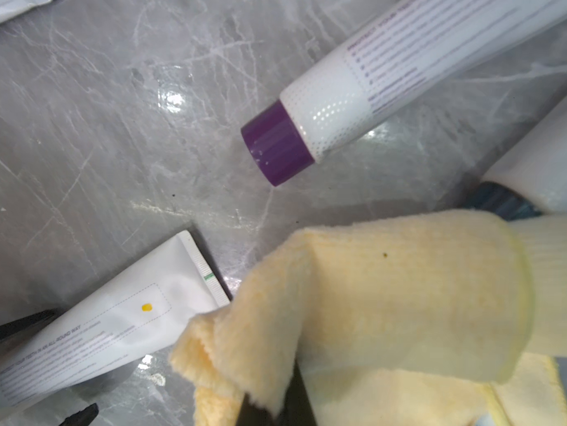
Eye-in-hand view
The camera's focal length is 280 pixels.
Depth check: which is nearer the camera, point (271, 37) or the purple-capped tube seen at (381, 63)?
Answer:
The purple-capped tube seen at (381, 63) is the nearer one.
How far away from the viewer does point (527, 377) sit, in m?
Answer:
0.120 metres, roughly.
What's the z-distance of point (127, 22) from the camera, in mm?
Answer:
Roughly 127 millimetres from the viewpoint.
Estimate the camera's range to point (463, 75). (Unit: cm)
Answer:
Estimated at 11.3 centimetres.
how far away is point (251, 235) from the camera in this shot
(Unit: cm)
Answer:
Estimated at 13.8 centimetres.
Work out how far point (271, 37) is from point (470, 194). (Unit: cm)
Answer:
Around 10.7 centimetres.
